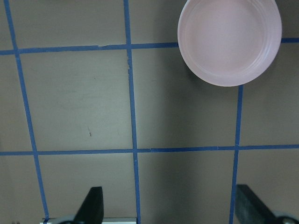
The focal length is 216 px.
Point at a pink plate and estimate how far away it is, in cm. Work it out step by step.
Pixel: (229, 39)
Edges: (178, 43), (280, 43)
Apparent size = 280 − 178 = 102 px
Real size ≈ 20.2 cm
Depth = focal length × real size / apparent size = 216 × 20.2 / 102 = 42.8 cm
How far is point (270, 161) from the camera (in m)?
0.522
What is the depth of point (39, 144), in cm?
52.2
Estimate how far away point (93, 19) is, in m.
0.447
